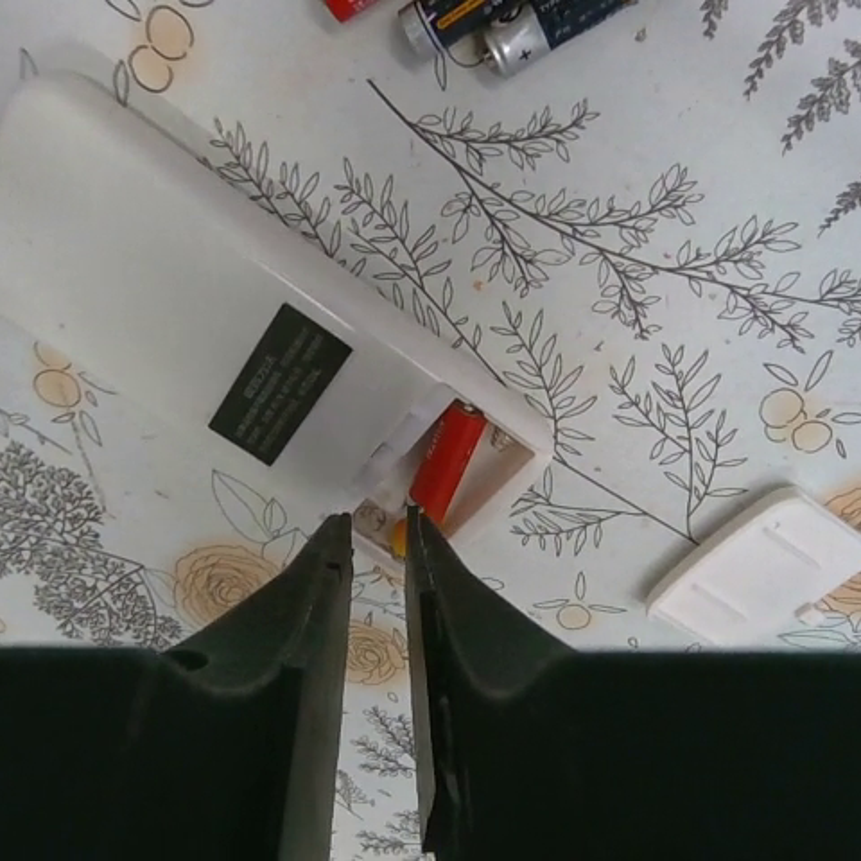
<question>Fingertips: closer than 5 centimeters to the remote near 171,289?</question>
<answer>No</answer>
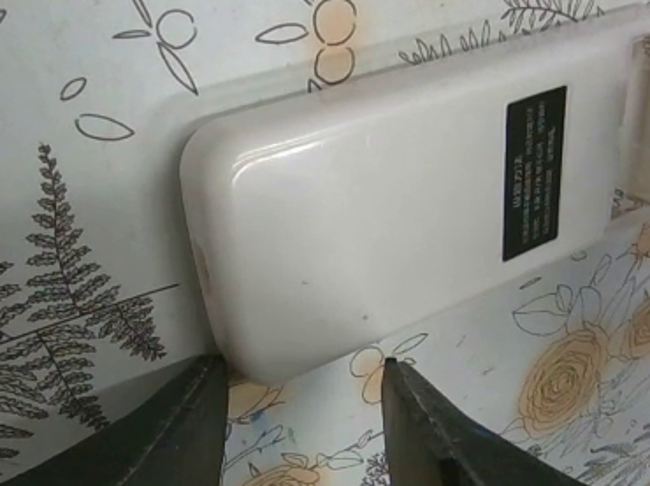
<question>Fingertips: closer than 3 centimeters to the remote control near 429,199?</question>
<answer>No</answer>
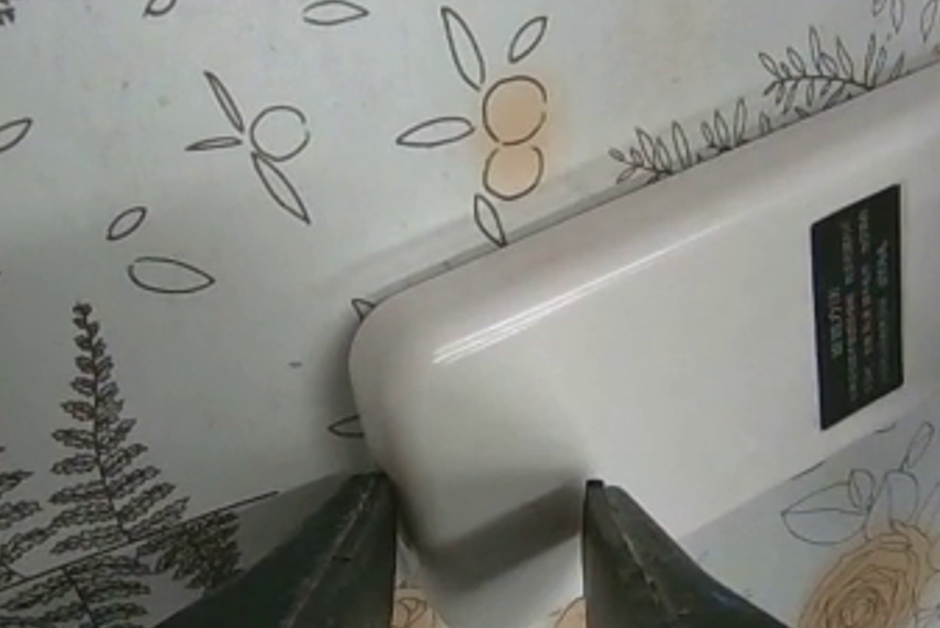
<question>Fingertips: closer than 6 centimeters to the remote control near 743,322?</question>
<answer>Yes</answer>
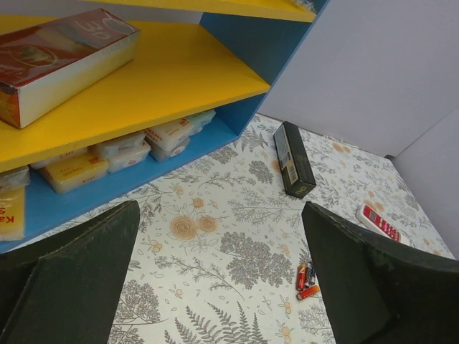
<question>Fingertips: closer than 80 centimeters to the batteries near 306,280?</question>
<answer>Yes</answer>
